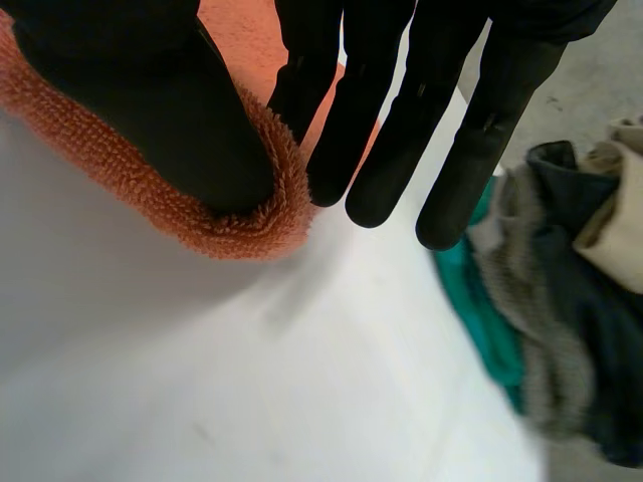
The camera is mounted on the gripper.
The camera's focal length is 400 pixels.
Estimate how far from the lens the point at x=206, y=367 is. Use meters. 0.154 m
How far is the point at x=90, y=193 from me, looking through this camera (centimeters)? 14.6 cm
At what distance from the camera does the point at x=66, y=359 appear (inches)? 4.8 in
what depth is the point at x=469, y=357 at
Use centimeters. 30.7 cm
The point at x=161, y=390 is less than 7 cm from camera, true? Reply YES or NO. NO
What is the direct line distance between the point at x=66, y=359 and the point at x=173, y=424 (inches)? 1.6 in
